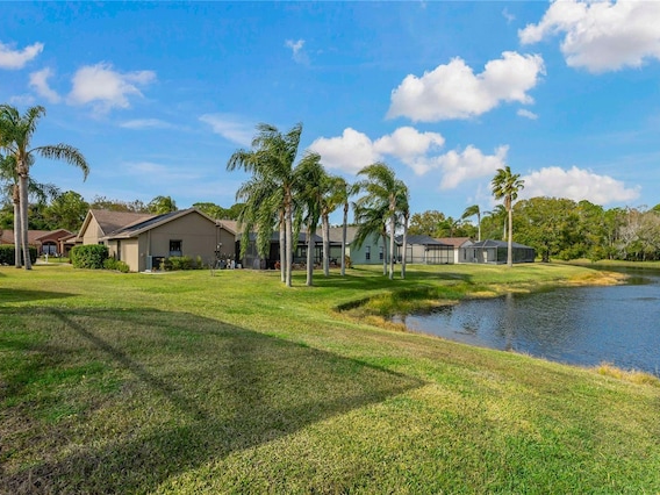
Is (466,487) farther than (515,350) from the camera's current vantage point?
No

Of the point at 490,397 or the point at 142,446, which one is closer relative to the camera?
the point at 142,446

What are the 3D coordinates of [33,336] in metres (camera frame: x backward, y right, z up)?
(-6.05, -4.50, -1.35)

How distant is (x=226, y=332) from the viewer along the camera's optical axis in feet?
25.3

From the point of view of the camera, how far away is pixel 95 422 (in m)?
3.59

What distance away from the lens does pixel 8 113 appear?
70.1 ft

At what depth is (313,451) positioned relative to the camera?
3.37 m

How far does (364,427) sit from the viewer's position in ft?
12.8

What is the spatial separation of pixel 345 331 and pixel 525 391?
4.87 metres

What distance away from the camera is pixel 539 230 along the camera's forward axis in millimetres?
65805

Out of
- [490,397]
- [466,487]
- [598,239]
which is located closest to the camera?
[466,487]

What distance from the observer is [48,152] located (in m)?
22.8

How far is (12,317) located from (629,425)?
31.5 feet

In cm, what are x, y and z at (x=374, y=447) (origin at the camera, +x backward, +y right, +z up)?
(-350, 39, -174)

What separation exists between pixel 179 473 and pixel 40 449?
117cm

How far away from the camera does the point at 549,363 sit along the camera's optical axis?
9052 mm

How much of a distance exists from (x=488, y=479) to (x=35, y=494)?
10.6 ft

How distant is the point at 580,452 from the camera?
3.82 m

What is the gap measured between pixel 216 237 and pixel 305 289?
12.4 metres

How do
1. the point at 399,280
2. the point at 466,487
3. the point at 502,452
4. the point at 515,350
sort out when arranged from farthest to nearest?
the point at 399,280 > the point at 515,350 > the point at 502,452 > the point at 466,487

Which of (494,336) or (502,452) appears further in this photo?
(494,336)

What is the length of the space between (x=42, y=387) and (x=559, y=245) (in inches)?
2919

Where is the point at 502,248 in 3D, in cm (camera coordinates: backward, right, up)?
(-5854, 2503, -7)
